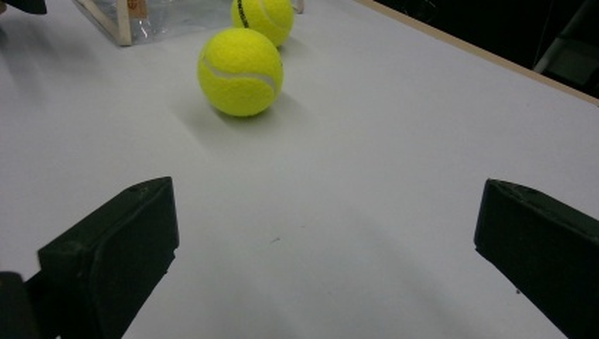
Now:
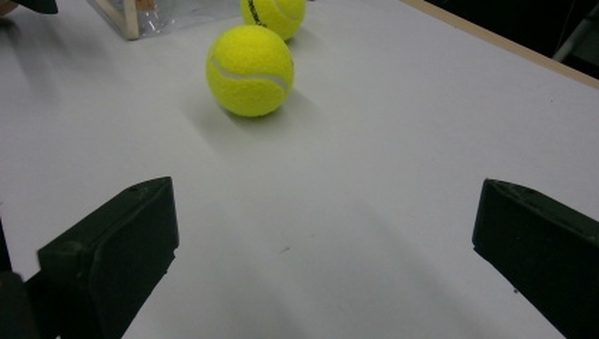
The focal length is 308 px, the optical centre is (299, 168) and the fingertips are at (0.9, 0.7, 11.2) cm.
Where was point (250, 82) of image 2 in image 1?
[240, 80]
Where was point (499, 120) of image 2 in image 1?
[486, 125]
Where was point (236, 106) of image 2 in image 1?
[227, 105]
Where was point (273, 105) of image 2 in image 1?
[263, 104]
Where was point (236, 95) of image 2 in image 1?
[227, 93]
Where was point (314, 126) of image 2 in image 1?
[303, 126]
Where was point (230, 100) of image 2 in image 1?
[221, 99]
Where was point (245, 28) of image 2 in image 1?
[235, 31]
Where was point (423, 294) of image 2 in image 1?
[416, 292]
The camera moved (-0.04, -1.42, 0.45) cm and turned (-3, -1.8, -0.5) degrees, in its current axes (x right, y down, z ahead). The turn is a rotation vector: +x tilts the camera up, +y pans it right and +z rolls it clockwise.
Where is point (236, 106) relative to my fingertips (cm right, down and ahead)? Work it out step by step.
Match in image 1: (227, 105)
Lens distortion: small
Corrected for the turn = (227, 105) rotated by (3, 1.8, 0.5) degrees = (237, 88)
Parallax in y = 88 − 106 = -18 px
Pixels from centre = 88 − 168 = -80 px
Depth = (focal length × move down − pixels from centre × move ahead) / parallax = (308 × (-1.42) − (-80) × 0.45) / (-18) = (-437.36 − (-36)) / (-18) = -401.36 / (-18) = 22.3 cm
Right of the camera = (x − centre x) × depth / focal length = (236 − 299) × 22.3 / 308 = -4.6 cm
Down from the camera = (y − centre y) × depth / focal length = (106 − 168) × 22.3 / 308 = -4.5 cm
Offset = (right, down, depth) − fingertips = (-4.6, -4.5, 22.3) − (0.9, 0.7, 11.2) = (-5.5, -5.2, 11.1) cm
Would the fingertips close on that exact spot? no
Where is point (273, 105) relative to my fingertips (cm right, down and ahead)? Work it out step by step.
Match in image 1: (263, 104)
Lens distortion: small
Corrected for the turn = (263, 104) rotated by (3, 1.8, 0.5) degrees = (273, 87)
Parallax in y = 87 − 105 = -18 px
Pixels from centre = 87 − 168 = -81 px
Depth = (focal length × move down − pixels from centre × move ahead) / parallax = (308 × (-1.42) − (-81) × 0.45) / (-18) = (-437.36 − (-36.45)) / (-18) = -400.91 / (-18) = 22.3 cm
Right of the camera = (x − centre x) × depth / focal length = (273 − 299) × 22.3 / 308 = -1.9 cm
Down from the camera = (y − centre y) × depth / focal length = (105 − 168) × 22.3 / 308 = -4.6 cm
Offset = (right, down, depth) − fingertips = (-1.9, -4.6, 22.3) − (0.9, 0.7, 11.2) = (-2.8, -5.3, 11.1) cm
Would the fingertips close on that exact spot? no
